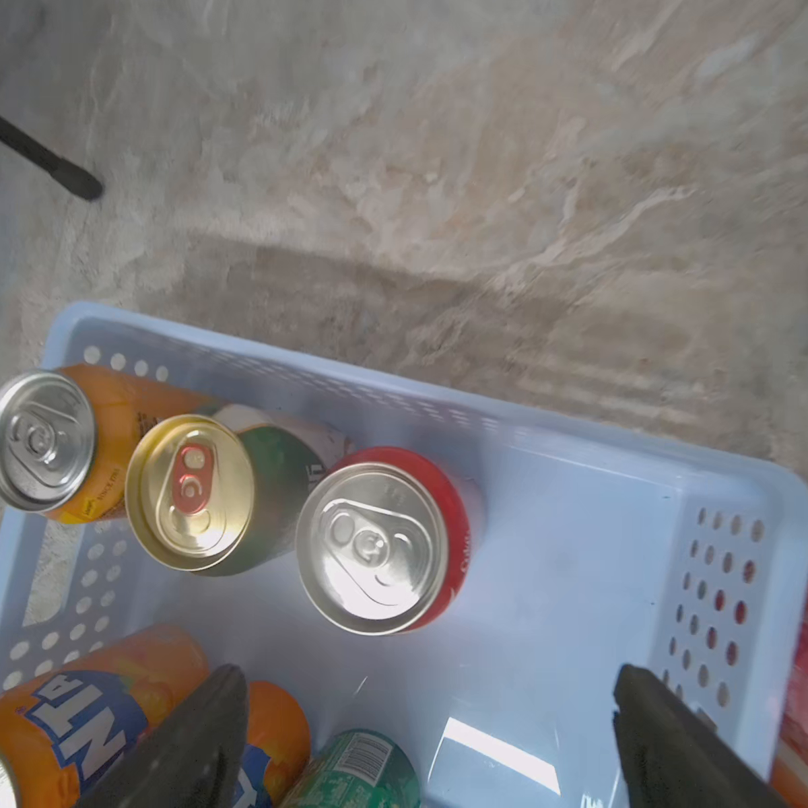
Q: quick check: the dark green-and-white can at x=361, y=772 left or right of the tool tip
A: Left.
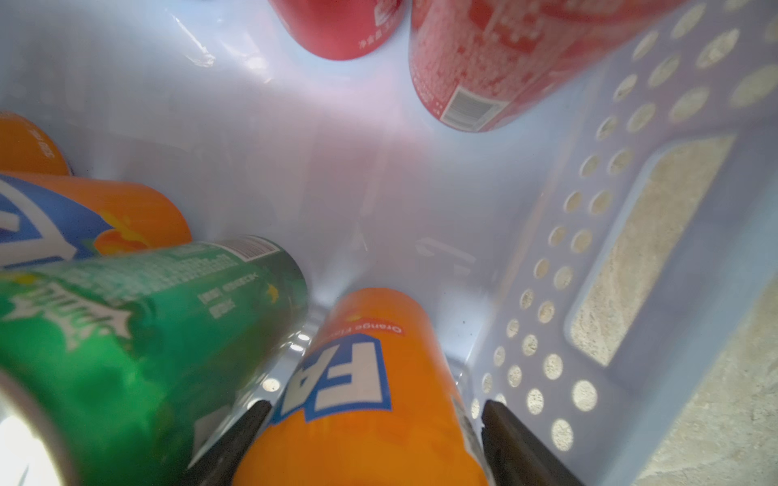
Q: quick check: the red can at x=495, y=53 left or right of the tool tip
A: Right.
